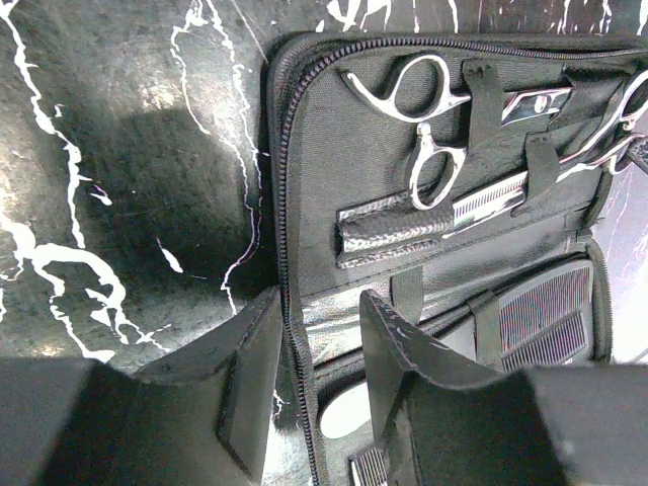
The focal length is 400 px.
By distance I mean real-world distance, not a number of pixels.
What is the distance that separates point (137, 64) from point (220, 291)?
2.94 inches

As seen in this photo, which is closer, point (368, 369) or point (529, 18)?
point (368, 369)

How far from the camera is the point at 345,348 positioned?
17.6cm

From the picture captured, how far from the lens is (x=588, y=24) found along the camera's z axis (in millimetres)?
186

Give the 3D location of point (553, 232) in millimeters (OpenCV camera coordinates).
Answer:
(135, -8, 231)

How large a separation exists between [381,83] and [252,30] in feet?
0.14

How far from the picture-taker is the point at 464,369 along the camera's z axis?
75 millimetres

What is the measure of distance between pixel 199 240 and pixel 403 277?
9.1cm

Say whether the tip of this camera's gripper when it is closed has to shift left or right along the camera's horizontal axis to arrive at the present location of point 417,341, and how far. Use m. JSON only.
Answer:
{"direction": "right", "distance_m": 0.023}

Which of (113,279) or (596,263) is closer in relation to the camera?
(113,279)

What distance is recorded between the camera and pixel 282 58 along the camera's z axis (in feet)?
0.38

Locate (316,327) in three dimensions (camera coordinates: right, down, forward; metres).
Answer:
(-0.004, 0.033, 0.163)

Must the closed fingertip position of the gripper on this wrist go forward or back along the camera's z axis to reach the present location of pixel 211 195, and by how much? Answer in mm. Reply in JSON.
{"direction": "back", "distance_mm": 25}

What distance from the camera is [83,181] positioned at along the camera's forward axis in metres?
0.10

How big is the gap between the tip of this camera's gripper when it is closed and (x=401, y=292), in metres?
0.05

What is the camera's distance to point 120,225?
4.49 inches

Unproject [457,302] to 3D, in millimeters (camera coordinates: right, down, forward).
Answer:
(68, 29, 203)

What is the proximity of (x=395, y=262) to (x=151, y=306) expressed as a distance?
97mm

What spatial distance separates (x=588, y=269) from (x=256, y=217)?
0.23m

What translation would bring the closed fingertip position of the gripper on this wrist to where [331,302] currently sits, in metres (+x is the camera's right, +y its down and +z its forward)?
(0.004, 0.003, 0.012)

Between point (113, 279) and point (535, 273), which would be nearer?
point (113, 279)

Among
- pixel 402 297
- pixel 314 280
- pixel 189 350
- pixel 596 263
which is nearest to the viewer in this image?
pixel 189 350

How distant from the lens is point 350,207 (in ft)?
0.48

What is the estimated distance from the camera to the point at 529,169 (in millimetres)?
186

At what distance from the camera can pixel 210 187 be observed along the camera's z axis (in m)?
0.12

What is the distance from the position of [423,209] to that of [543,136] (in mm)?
81

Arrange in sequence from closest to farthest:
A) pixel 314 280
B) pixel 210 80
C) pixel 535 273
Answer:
pixel 210 80
pixel 314 280
pixel 535 273
